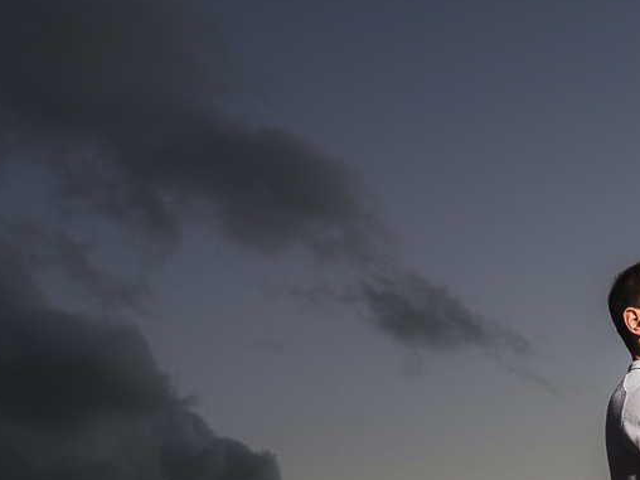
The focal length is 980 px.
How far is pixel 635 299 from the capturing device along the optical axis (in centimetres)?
471

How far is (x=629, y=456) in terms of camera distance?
4.23m

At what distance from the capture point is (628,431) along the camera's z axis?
163 inches

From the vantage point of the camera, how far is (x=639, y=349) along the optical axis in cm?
465
